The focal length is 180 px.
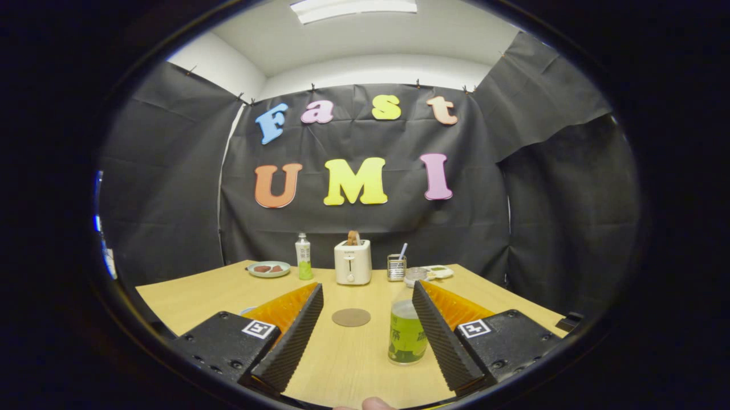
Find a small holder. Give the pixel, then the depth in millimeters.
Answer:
[396, 267], 649 millimeters

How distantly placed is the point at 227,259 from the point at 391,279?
3.331ft

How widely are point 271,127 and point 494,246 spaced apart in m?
1.582

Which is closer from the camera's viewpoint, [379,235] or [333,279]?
[333,279]

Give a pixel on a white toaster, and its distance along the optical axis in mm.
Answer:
[353,262], 609 mm

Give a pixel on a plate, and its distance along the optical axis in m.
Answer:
(268,269), 0.658 m

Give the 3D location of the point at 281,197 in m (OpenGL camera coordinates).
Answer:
(-0.483, 0.068, -0.919)

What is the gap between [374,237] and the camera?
87.5 cm

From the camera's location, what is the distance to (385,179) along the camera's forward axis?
36.24 inches

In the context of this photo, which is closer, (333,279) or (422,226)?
(333,279)

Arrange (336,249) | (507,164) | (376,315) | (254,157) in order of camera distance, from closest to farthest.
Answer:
(376,315) < (336,249) < (507,164) < (254,157)

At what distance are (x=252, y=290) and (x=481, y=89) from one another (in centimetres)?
170.4

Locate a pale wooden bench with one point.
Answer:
(188, 296)

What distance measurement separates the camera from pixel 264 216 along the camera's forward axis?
90.1 centimetres

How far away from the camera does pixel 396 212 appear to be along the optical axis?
878 millimetres

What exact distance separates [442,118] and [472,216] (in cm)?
69.1

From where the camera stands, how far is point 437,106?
954mm

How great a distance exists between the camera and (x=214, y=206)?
2.747ft

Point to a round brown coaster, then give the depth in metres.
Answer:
(351, 317), 0.363 metres

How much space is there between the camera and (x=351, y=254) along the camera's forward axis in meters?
0.611

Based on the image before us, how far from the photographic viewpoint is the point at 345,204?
0.908 metres

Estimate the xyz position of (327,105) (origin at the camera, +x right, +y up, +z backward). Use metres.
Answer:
(-0.284, 0.796, -1.017)
